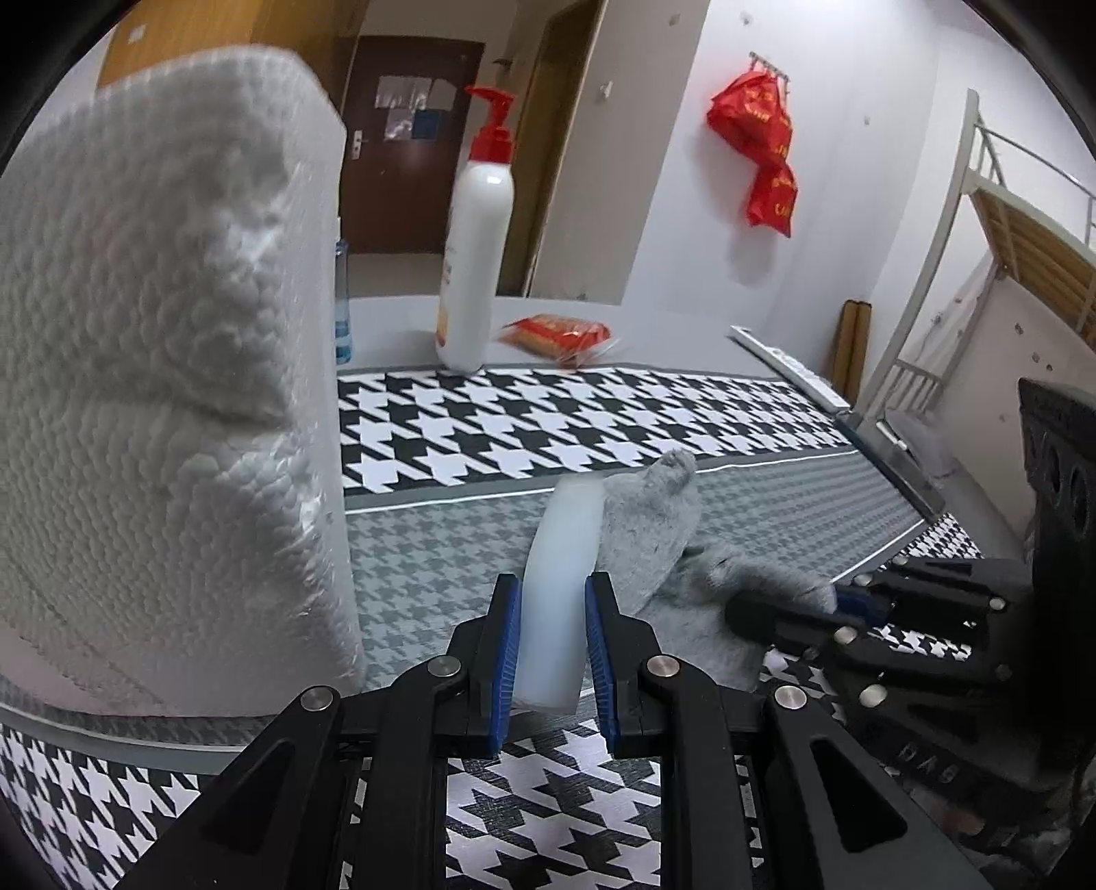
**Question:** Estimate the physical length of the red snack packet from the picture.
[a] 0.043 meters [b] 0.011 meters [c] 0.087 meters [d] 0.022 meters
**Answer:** c

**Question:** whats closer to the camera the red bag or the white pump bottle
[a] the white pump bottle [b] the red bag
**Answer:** a

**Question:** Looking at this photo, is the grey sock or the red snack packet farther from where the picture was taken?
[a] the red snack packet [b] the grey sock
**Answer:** a

